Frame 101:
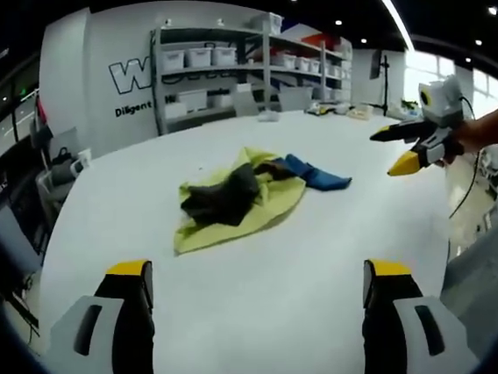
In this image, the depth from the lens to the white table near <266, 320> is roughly 0.163 m.
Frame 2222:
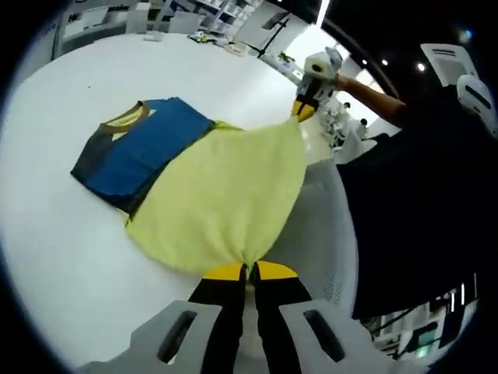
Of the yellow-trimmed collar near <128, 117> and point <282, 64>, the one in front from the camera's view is the yellow-trimmed collar near <128, 117>.
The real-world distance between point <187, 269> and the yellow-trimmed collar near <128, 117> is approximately 0.332 m.
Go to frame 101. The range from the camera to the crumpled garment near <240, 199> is 0.329 m.
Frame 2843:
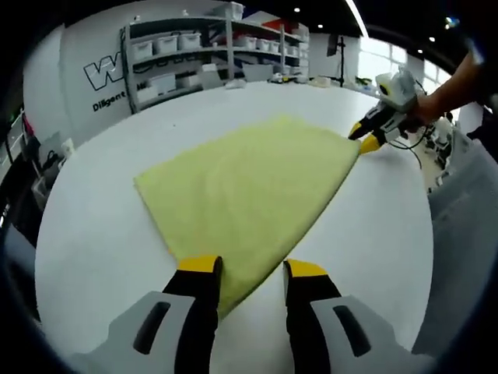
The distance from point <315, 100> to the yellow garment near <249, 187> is 0.615 m.
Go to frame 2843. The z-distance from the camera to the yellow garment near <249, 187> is 0.194 m.
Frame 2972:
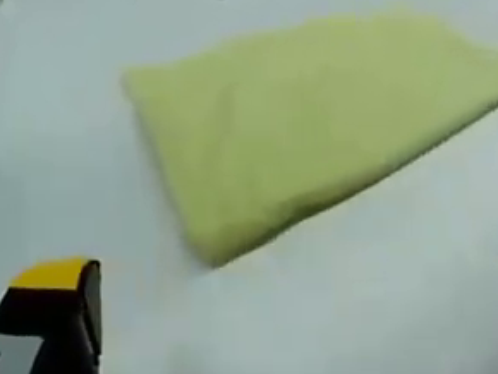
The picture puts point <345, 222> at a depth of 0.203 m.
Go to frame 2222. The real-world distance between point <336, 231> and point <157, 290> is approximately 0.296 m.
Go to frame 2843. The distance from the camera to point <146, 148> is 0.306 m.
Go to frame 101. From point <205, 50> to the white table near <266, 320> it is 2.412 m.
